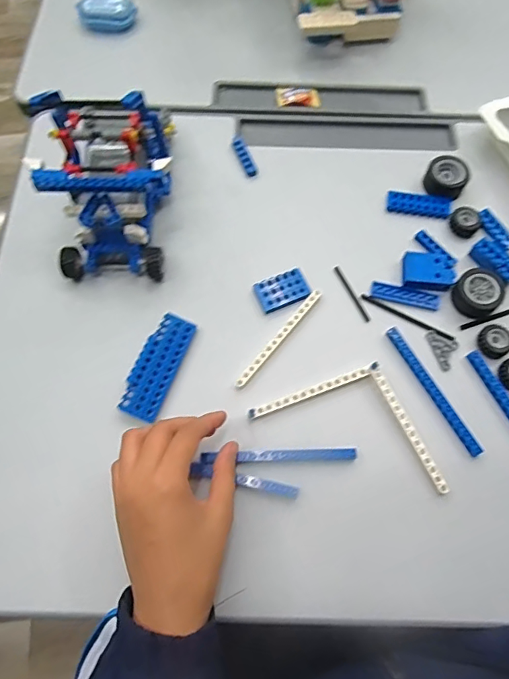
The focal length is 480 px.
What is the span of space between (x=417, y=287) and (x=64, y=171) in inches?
12.89

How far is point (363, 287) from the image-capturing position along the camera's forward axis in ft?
1.480

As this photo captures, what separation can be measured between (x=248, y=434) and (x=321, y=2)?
478 millimetres

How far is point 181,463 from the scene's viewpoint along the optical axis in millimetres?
316

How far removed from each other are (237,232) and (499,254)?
0.814 ft

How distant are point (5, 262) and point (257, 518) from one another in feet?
1.046

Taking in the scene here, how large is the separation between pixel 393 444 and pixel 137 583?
0.225 m

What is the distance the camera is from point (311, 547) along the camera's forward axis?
14.81 inches

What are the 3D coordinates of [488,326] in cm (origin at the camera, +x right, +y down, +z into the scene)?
(20.9, -1.1, 42.6)

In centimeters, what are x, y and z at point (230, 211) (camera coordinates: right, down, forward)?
(-2.4, -13.0, 48.6)

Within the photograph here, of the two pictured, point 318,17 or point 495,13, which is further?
point 495,13

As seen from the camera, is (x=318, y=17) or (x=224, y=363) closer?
(x=224, y=363)

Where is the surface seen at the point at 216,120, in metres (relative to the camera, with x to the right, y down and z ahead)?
(-0.041, -0.238, 0.522)

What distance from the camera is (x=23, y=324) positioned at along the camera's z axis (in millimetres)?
431

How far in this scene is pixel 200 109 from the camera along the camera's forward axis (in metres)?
0.529

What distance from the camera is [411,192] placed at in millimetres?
490

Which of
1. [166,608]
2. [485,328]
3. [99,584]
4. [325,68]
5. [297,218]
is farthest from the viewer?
[325,68]

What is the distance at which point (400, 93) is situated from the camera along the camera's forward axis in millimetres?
543

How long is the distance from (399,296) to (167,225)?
235 millimetres

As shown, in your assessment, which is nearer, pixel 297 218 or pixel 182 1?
pixel 297 218

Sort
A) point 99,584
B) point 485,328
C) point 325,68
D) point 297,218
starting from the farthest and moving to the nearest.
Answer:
point 325,68 → point 297,218 → point 485,328 → point 99,584

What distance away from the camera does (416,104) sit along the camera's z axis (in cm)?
53.8

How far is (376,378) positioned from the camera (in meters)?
0.406
